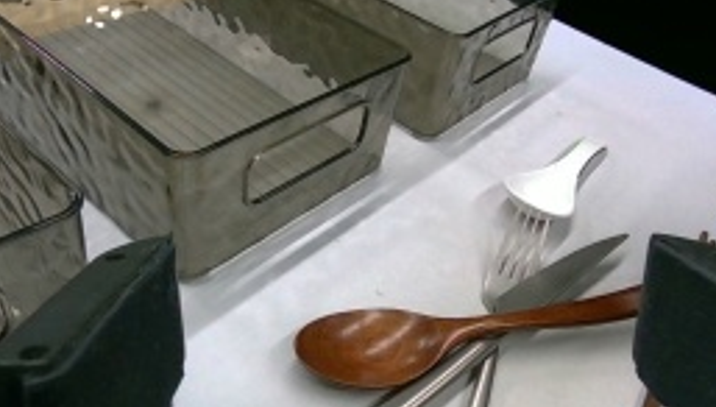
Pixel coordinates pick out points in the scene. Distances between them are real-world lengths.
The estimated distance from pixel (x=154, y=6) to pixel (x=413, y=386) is 35.9 cm.
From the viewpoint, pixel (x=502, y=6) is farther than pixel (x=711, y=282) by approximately 40.4 cm.
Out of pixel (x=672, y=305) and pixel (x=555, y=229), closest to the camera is pixel (x=672, y=305).
